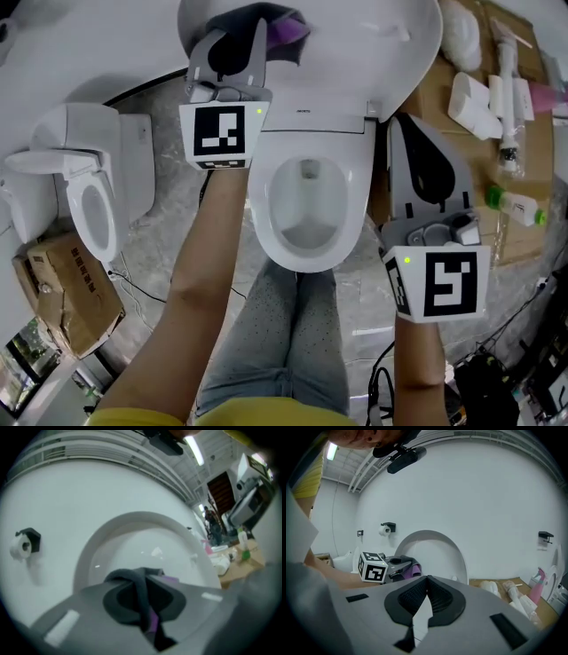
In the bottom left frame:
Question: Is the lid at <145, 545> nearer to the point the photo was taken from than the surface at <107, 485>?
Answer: Yes

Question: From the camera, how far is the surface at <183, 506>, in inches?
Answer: Around 68.9 inches

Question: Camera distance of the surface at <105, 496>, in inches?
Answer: Around 16.8 inches

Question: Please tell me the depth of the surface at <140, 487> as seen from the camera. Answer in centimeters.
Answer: Around 75.2 centimeters

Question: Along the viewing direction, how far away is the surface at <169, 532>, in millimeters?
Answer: Around 195 millimeters

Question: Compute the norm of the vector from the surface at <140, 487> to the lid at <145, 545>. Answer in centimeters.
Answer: Around 96.8 centimeters

